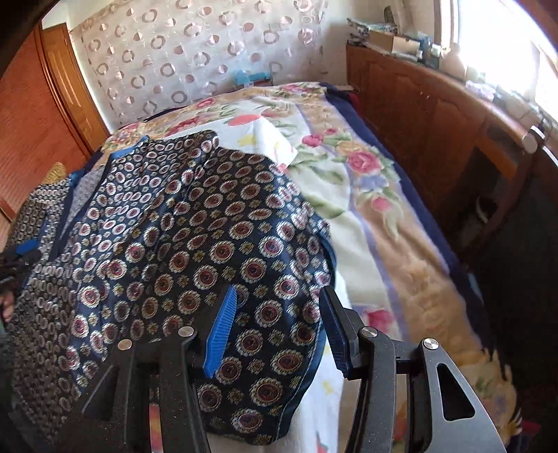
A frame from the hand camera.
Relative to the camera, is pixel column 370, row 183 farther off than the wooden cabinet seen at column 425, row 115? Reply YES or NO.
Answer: NO.
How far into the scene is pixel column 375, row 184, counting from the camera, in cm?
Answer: 47
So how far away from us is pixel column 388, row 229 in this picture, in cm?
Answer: 39
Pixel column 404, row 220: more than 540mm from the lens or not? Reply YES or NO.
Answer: NO.
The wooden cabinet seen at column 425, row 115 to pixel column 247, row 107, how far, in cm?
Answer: 90
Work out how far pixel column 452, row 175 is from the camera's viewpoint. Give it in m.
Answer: 0.76
